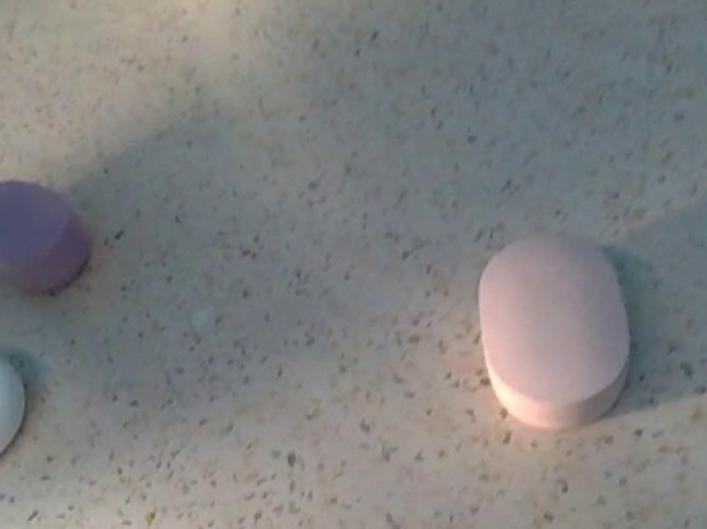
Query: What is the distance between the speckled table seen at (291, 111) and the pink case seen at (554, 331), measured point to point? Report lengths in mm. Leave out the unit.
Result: 170
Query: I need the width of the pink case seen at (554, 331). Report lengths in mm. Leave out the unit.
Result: 40
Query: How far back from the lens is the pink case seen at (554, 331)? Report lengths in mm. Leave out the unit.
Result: 229
